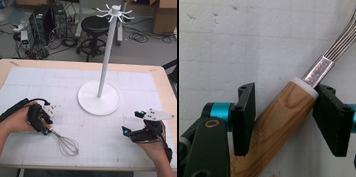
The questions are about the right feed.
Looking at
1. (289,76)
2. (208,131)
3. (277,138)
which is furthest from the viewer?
(289,76)

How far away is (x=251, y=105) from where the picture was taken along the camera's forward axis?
8.4 cm

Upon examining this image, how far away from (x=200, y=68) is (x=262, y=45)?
0.147ft

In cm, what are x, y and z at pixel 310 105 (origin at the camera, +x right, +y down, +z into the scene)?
(2.3, 0.9, 8.7)

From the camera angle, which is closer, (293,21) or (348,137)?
(348,137)

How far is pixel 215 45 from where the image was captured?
0.357 ft

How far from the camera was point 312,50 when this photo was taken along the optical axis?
11.2cm

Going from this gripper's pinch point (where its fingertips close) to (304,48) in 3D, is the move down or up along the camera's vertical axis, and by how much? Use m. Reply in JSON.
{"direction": "up", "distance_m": 0.035}

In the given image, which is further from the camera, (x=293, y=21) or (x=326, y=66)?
(x=293, y=21)

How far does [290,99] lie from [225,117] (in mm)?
41

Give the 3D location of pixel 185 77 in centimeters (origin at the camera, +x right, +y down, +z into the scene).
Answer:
(-5.4, -0.7, 10.7)

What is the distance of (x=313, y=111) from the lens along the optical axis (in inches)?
4.03

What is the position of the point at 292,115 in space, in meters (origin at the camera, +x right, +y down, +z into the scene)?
(0.015, 0.016, 0.095)

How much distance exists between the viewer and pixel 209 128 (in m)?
0.063

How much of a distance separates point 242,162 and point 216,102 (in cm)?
4.3

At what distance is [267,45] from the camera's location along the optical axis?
0.364ft

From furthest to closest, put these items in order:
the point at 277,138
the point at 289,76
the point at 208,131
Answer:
1. the point at 289,76
2. the point at 277,138
3. the point at 208,131

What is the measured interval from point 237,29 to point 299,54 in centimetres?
4.6

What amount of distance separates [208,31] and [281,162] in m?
0.102

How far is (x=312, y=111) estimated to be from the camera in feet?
0.359

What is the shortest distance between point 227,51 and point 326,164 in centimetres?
10.2

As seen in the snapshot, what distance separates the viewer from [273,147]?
84mm

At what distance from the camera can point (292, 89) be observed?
98mm

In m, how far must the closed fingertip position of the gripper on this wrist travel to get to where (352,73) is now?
0.052

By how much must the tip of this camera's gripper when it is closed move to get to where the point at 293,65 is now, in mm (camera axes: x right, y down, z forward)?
(6, -23, -1)

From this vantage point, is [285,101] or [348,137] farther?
[285,101]

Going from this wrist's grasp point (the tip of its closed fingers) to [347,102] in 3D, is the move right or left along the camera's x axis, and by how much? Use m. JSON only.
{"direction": "right", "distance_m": 0.044}
